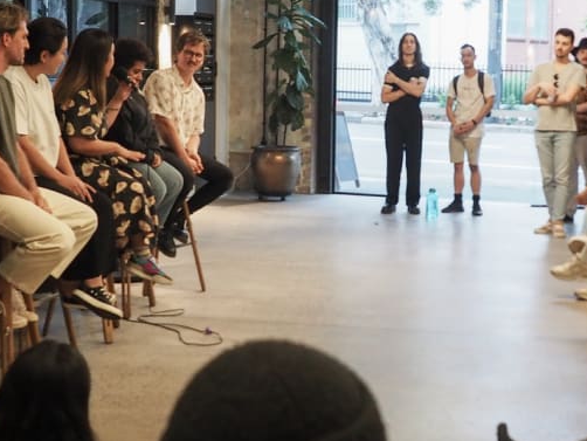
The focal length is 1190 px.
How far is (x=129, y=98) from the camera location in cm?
597

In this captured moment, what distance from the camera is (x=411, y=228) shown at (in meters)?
9.70

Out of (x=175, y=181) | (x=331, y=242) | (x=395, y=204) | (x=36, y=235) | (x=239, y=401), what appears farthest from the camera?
(x=395, y=204)

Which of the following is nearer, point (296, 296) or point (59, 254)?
point (59, 254)

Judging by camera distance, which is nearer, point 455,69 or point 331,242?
point 331,242

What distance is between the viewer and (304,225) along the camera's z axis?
9838mm

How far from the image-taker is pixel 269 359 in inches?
40.1

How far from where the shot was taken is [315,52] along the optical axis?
1220 cm

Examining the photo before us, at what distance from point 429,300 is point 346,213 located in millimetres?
3933

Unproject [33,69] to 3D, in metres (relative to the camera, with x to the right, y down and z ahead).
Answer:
(-1.06, -0.62, 4.90)

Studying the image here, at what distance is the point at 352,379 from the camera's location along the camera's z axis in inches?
41.3

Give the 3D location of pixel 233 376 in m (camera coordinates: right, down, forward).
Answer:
(-0.05, 0.13, 1.01)

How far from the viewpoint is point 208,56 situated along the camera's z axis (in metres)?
11.2

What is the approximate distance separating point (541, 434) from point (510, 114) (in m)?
9.38

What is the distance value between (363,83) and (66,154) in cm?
766

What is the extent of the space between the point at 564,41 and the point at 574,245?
8.87 feet

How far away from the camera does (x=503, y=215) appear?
10538mm

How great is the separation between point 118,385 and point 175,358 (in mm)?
475

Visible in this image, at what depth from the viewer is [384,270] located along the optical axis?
302 inches

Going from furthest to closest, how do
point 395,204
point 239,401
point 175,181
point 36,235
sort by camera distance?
point 395,204 → point 175,181 → point 36,235 → point 239,401

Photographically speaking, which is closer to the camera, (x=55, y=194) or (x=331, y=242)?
(x=55, y=194)

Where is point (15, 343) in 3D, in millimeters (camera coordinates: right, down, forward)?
(-1177, 519, 5157)

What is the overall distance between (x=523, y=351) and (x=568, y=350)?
0.74 ft
